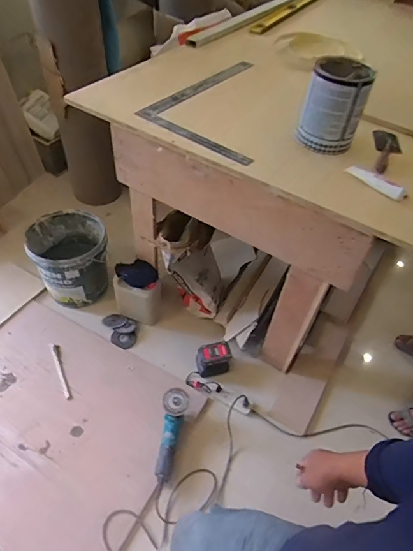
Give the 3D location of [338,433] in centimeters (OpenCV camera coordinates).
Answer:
(49.0, 58.4, 147.9)

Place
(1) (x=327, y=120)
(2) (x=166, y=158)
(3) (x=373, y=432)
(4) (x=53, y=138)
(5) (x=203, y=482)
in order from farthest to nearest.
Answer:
(4) (x=53, y=138) → (3) (x=373, y=432) → (5) (x=203, y=482) → (2) (x=166, y=158) → (1) (x=327, y=120)

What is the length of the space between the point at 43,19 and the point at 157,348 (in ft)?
4.550

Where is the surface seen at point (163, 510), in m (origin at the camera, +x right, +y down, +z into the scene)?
(-0.134, 0.730, 1.240)

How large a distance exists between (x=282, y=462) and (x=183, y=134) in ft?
3.694

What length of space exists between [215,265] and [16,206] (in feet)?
3.729

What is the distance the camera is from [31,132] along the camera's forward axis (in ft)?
7.641

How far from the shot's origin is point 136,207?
4.630ft

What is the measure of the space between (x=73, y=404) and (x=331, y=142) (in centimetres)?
123.5

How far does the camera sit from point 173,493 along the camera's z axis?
1.274 m

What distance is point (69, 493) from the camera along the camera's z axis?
1274 millimetres

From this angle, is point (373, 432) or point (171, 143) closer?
point (171, 143)

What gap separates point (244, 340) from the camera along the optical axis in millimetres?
1603

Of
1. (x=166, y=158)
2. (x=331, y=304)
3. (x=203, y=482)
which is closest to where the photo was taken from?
(x=166, y=158)

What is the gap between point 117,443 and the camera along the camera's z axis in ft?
4.480

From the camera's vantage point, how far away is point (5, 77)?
210.8cm

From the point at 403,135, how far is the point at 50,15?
4.545ft

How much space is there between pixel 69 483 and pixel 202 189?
102.7 cm

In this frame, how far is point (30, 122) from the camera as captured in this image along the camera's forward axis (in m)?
2.304

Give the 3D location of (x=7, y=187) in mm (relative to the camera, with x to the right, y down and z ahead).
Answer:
(-1096, -486, 2196)

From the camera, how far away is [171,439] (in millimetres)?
1331

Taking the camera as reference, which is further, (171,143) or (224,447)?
(224,447)

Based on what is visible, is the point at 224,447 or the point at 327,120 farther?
the point at 224,447
